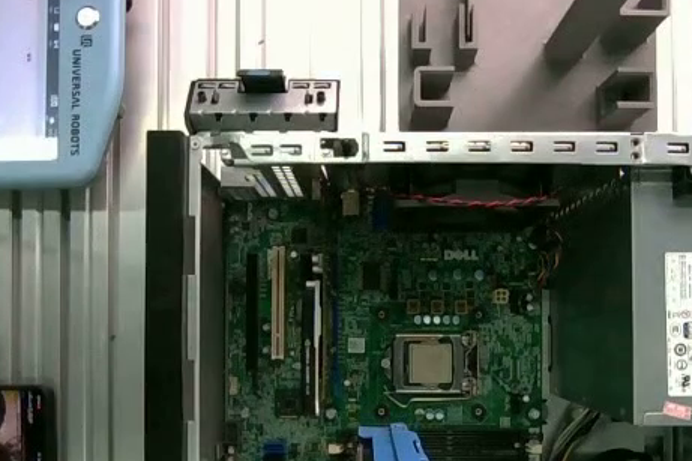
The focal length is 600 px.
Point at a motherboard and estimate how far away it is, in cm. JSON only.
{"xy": [364, 322], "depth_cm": 45.6}
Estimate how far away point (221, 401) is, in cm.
44.9
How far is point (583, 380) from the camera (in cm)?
39.6
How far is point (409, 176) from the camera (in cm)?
32.1
